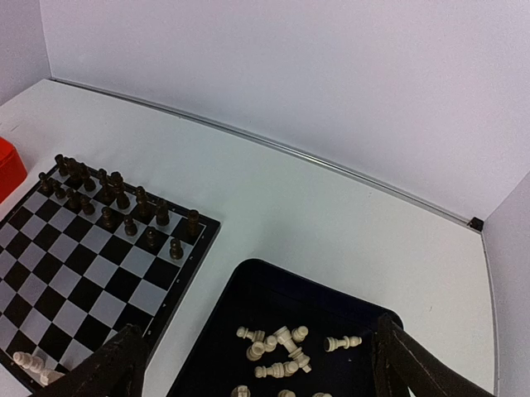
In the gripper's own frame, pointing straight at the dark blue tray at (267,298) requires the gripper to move down.
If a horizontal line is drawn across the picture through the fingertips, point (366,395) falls below it.
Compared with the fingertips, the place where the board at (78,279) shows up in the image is higher.
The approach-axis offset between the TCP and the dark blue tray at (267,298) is 16.4 cm.
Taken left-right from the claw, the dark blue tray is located 1.2 cm right.
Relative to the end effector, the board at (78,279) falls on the left.
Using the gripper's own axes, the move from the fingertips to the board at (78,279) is 19.7 cm left, 10.7 cm down and 13.7 cm forward.
